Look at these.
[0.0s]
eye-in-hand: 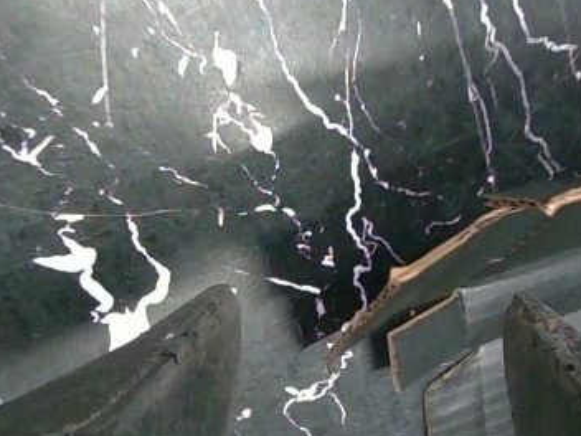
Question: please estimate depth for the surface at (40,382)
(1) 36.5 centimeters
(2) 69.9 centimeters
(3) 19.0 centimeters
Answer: 3

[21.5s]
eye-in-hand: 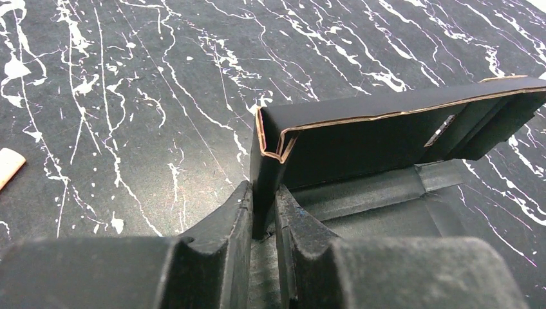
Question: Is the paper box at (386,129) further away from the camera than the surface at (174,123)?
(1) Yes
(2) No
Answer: 2

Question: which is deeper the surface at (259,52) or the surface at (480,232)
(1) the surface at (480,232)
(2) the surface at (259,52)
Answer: 2

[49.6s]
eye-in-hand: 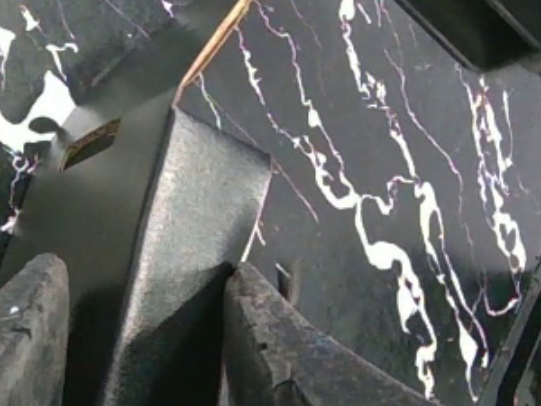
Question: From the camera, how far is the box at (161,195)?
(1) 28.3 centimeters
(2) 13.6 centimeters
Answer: 2

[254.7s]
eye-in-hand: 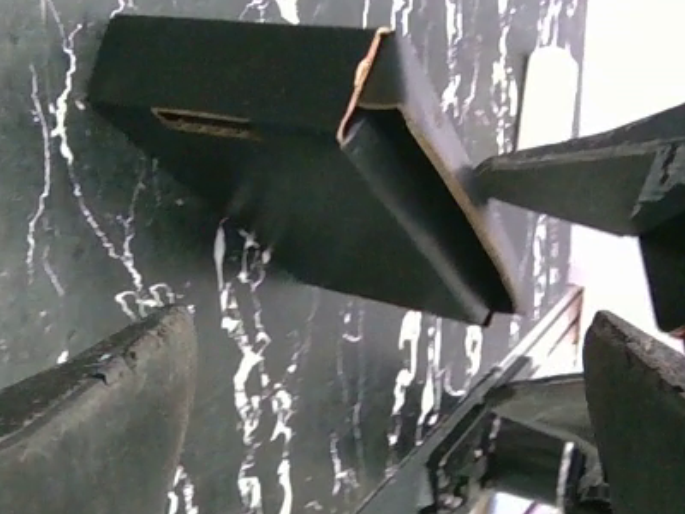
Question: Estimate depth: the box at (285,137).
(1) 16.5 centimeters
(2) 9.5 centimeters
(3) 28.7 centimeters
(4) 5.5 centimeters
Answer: 1

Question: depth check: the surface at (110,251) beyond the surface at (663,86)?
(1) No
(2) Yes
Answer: 1

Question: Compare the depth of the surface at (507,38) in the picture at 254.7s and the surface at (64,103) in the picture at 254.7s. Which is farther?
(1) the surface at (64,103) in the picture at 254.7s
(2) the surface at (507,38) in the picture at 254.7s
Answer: 2

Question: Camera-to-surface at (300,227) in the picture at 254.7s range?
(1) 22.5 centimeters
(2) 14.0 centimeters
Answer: 1

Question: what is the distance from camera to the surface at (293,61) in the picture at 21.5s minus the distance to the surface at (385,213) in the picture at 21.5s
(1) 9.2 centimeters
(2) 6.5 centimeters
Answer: 2

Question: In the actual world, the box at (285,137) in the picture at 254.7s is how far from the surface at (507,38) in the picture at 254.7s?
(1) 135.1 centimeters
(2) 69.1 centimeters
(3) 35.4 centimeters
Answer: 3

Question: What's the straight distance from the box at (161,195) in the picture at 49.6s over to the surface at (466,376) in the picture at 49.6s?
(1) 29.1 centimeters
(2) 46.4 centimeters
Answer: 1

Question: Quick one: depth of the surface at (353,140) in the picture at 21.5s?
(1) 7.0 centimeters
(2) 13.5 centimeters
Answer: 2

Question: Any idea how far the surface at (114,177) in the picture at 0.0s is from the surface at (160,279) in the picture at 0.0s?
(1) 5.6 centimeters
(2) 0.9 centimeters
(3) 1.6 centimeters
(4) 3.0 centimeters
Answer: 4

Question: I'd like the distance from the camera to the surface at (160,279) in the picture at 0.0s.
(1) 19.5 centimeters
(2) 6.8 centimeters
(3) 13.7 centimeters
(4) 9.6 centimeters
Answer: 1

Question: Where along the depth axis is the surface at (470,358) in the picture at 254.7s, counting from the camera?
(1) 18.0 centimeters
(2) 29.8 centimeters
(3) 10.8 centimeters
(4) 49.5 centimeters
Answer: 4

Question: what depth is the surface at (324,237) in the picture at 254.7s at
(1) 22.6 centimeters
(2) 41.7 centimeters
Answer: 1

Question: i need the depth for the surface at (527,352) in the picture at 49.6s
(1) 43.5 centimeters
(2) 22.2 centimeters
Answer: 1

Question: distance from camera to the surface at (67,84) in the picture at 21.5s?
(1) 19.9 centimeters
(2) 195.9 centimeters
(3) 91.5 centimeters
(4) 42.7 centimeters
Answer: 1

